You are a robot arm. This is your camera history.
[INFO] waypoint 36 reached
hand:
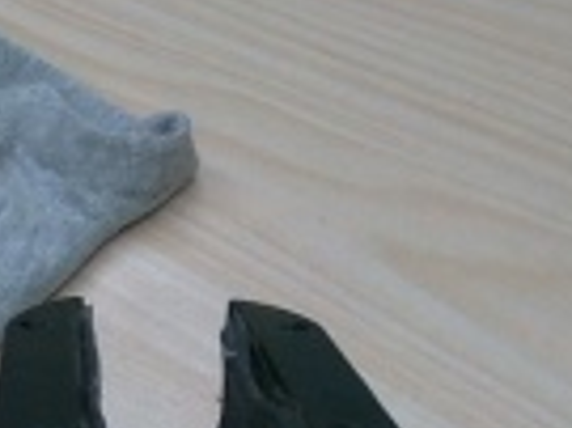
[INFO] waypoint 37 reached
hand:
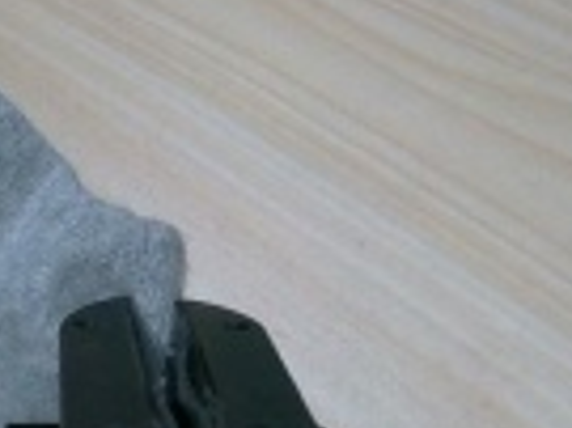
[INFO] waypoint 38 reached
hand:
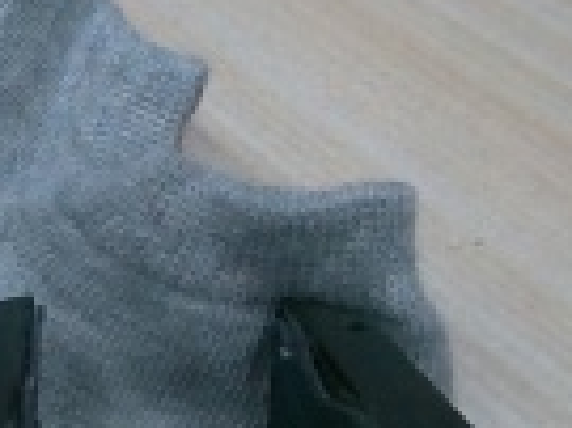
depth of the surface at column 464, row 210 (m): 0.142
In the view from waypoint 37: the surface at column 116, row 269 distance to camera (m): 0.131
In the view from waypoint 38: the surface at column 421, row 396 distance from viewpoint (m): 0.080
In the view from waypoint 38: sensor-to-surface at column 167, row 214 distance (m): 0.099
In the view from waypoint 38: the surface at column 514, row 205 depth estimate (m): 0.143
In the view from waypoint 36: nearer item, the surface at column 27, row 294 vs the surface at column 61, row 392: surface at column 61, row 392
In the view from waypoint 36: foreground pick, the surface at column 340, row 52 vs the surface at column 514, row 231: surface at column 514, row 231
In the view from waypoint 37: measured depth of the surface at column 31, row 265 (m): 0.133
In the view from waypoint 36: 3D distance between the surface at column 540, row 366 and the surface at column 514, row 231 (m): 0.038
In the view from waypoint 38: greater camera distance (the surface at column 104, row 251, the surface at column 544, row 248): surface at column 544, row 248
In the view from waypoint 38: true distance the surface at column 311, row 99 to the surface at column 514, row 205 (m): 0.034
